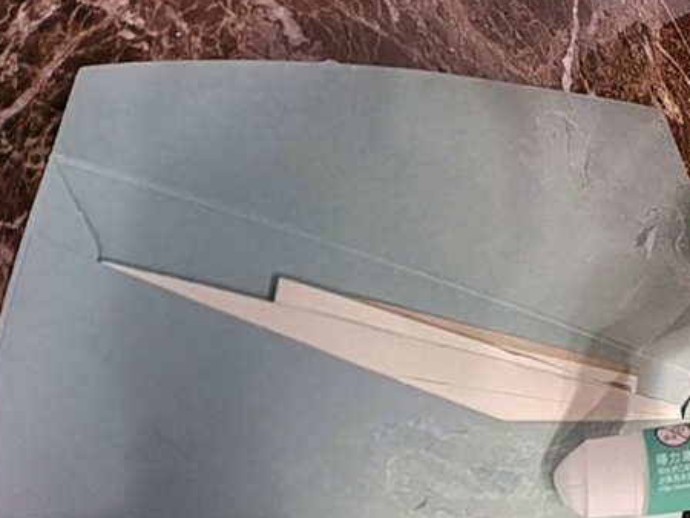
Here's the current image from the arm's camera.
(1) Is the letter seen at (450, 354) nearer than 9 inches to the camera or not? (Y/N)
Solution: Y
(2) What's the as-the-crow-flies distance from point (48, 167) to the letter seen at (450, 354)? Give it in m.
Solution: Around 0.091 meters
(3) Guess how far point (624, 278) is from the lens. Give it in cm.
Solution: Around 12.6 centimeters
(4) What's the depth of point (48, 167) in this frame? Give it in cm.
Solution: Around 8.3 centimeters
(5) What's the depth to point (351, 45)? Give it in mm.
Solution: Around 118 millimeters
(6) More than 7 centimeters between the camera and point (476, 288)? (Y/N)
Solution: Y
